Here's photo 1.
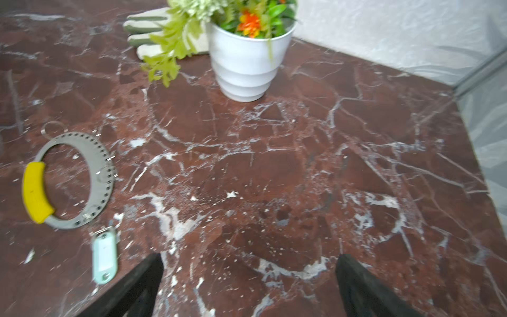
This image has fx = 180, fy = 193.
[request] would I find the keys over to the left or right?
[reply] left
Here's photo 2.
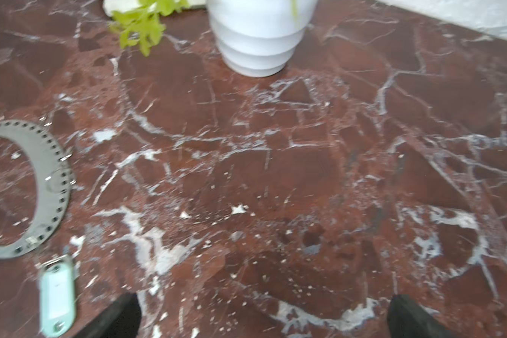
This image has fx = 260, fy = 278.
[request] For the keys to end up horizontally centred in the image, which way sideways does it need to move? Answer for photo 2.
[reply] right
